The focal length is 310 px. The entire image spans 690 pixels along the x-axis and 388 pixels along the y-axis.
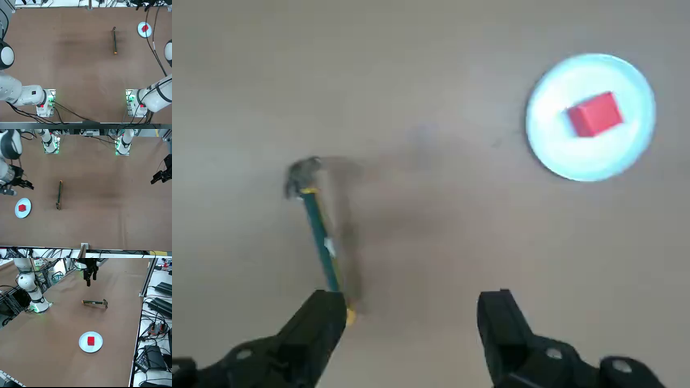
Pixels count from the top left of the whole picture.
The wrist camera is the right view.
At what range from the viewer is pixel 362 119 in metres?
0.490

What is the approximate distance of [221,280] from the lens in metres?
0.548

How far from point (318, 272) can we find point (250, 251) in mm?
123

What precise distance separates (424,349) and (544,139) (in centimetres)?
41.7

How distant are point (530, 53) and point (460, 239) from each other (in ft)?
1.003

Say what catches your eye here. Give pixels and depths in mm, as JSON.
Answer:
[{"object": "cube", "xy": [592, 113], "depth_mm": 433}, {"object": "hammer", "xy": [317, 229], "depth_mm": 470}]

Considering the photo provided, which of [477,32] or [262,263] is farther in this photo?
[262,263]

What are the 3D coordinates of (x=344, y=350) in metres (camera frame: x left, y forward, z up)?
(0.163, 0.566, -0.279)

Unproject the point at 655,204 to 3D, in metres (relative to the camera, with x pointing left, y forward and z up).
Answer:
(-0.357, 0.499, -0.011)

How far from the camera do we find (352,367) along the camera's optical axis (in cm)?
57.2

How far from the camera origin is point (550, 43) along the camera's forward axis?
0.461 metres

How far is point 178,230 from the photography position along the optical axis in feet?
1.754

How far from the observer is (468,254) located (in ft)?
1.721

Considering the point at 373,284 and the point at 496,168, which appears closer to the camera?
the point at 496,168

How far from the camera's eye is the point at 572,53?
46.2cm

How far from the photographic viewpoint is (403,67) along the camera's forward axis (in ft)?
1.555

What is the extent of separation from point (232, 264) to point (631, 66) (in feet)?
2.347
